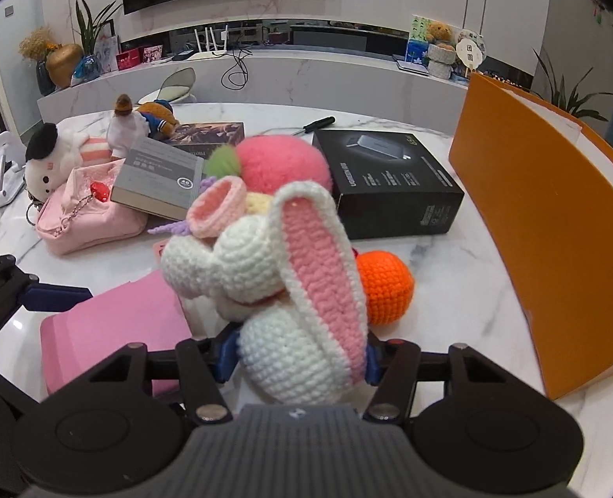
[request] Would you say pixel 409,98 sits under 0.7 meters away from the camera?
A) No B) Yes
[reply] A)
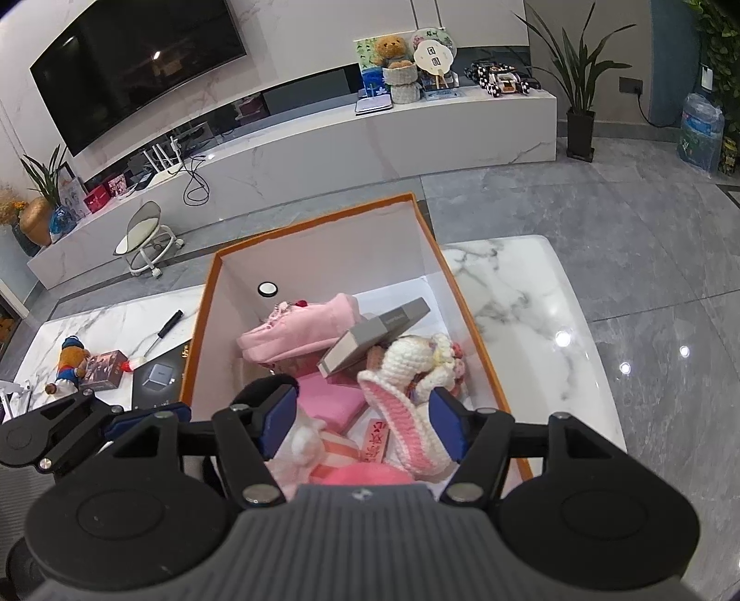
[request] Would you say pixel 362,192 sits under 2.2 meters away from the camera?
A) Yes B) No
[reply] A)
